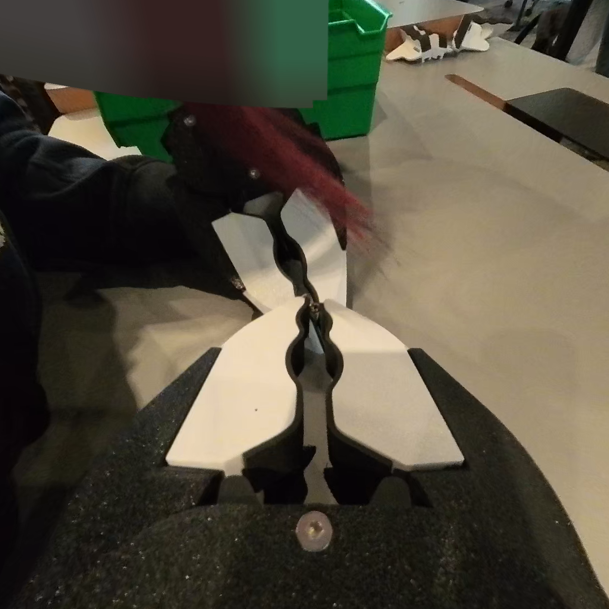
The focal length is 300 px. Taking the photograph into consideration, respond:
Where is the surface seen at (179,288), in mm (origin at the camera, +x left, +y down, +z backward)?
(98, -10, -244)

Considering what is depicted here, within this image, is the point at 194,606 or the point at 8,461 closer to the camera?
the point at 194,606

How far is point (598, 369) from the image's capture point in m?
0.167

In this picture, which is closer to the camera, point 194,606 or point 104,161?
point 194,606

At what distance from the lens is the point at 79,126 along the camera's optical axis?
47.3 cm

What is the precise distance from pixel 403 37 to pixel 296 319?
0.661 meters

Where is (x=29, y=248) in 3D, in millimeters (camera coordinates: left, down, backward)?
(224, -44, -260)

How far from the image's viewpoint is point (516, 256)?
0.754 feet

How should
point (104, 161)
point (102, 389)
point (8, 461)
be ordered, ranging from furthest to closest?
point (104, 161) → point (102, 389) → point (8, 461)

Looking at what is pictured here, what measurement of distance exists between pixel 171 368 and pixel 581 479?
23.4 centimetres

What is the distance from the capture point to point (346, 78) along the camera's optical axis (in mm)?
323

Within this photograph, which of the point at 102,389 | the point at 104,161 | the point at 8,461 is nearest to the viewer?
the point at 8,461

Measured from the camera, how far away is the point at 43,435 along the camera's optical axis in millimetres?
178

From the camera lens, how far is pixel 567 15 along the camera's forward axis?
1.675m

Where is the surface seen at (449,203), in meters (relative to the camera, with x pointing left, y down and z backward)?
(-0.136, -0.090, -0.279)

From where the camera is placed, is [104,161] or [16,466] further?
[104,161]

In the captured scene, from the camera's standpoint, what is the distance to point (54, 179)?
9.42 inches

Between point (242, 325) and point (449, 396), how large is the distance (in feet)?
0.532

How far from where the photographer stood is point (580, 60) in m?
1.894

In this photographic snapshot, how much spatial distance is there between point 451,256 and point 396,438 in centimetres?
20.9

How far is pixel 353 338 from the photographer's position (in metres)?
0.098

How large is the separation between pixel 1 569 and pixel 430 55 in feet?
2.377

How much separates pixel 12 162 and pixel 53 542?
11.40 inches
